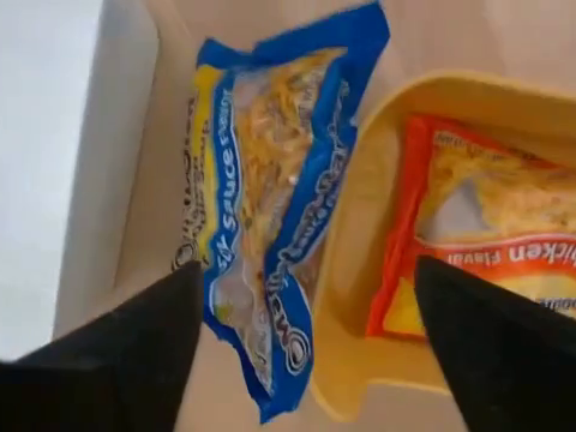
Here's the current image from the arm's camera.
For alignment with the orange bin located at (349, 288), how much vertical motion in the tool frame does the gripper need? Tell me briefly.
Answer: Looks like 65 mm down.
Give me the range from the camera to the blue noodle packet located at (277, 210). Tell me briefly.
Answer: The depth is 137 mm.
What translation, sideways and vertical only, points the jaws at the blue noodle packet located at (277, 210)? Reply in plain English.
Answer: 9 mm left and 10 mm up to line up with the blue noodle packet located at (277, 210).
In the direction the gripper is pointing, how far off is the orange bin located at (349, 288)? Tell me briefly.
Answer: The orange bin located at (349, 288): 105 mm.
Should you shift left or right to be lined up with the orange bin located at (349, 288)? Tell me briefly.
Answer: Pretty sure it's right.
